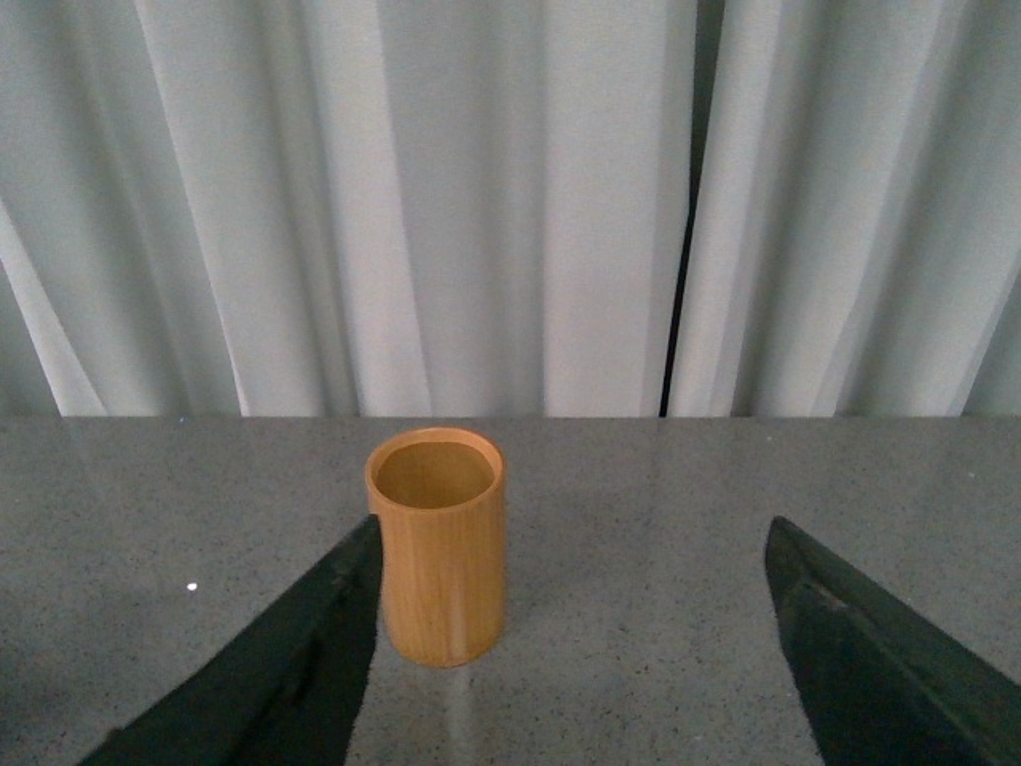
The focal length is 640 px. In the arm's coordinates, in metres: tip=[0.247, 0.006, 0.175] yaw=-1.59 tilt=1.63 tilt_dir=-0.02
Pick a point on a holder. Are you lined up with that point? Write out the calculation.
Holder: pixel (439, 544)
Where the gripper would land, going straight down: below the image
Offset right in the image ≈ -0.050 m
Offset up in the image ≈ 0.186 m
Image right, in the arm's axes = (cos(yaw), sin(yaw)) = (cos(-1.59), sin(-1.59)) = (-0.019, -1.000)
Image up, in the arm's axes = (-sin(yaw), cos(yaw)) = (1.000, -0.019)
Move = offset right × image right + offset up × image up = -0.050 × (-0.019, -1.000) + 0.186 × (1.000, -0.019) = (0.187, 0.046) m
Goal = tip + move = (0.247, 0.006) + (0.187, 0.046) = (0.434, 0.052) m
Length of the move = √(0.187² + 0.046²) = 0.193 m
Lined up (within 0.02 m)? 0.193 ≥ 0.02, so no
